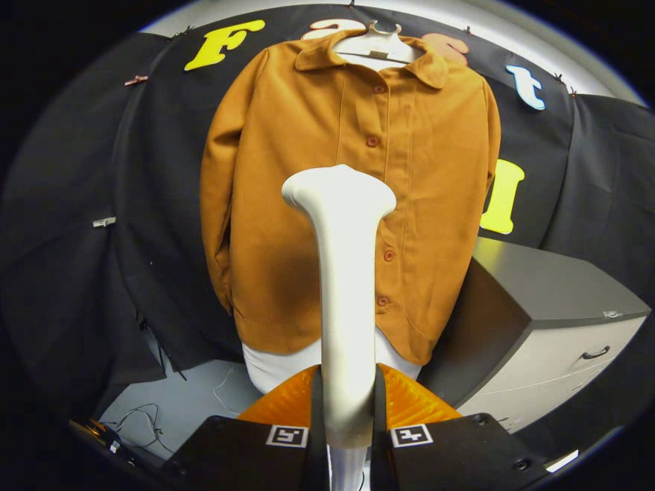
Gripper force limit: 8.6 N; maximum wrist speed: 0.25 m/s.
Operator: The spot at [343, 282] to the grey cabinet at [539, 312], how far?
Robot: Just about 22.3 centimetres.
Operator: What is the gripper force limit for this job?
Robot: The gripper force limit is 8.6 N.
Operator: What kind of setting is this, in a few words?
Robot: Indoors, in front of a black curtain
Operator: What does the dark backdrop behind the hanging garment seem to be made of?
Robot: It seems to be made of fabric.
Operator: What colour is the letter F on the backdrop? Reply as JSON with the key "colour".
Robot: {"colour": "yellow"}
